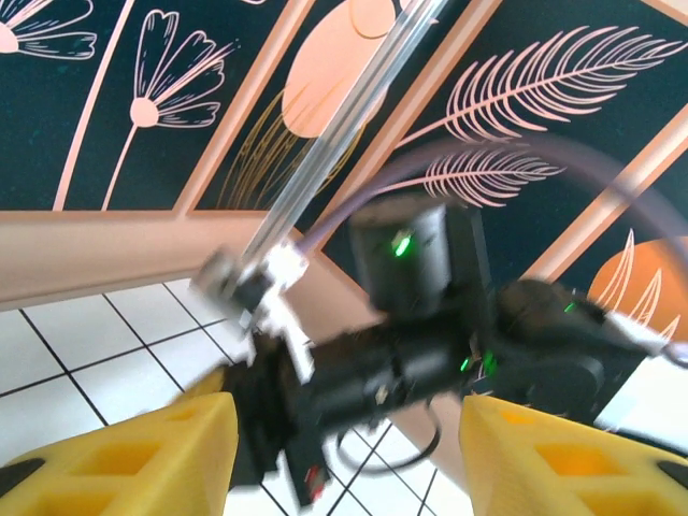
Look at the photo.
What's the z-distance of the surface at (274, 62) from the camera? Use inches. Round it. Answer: approx. 22 in
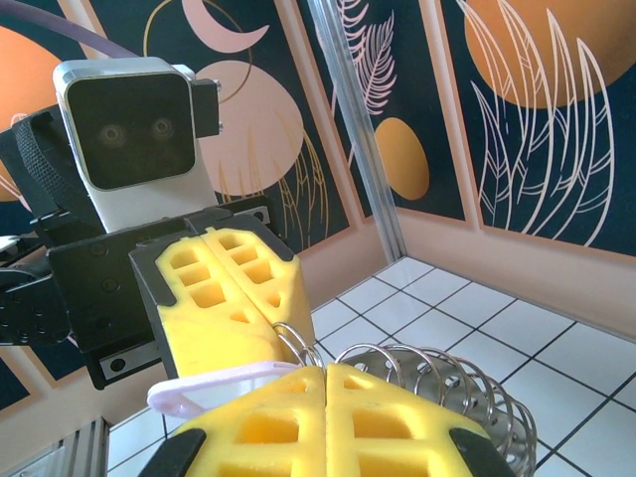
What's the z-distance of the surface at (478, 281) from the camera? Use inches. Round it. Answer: approx. 29 in
